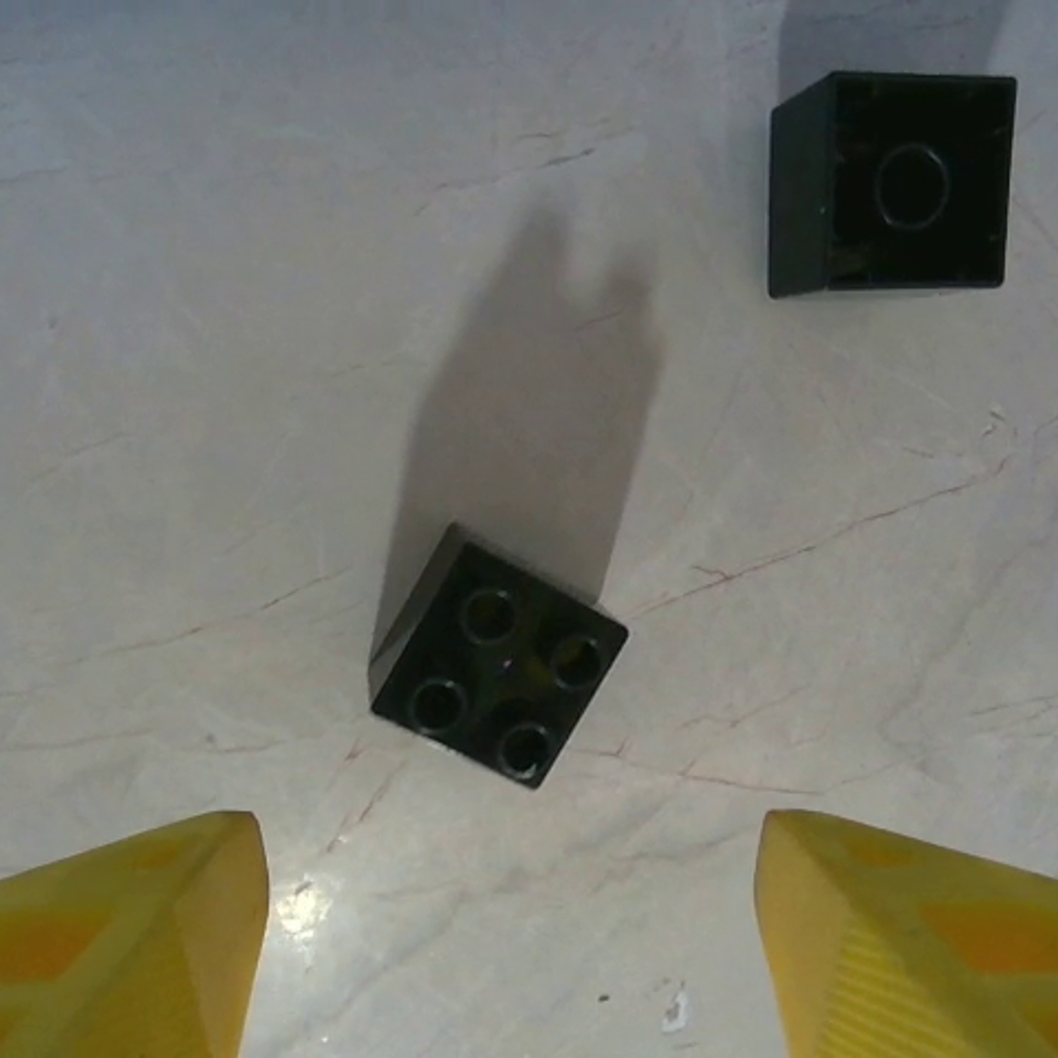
Input: Quick check: width of the black cube at (891, 164)? Round it.
Output: 4 cm
Input: Estimate the distance between the camera and the black cube at (891, 164). Round it.
Output: 13 cm
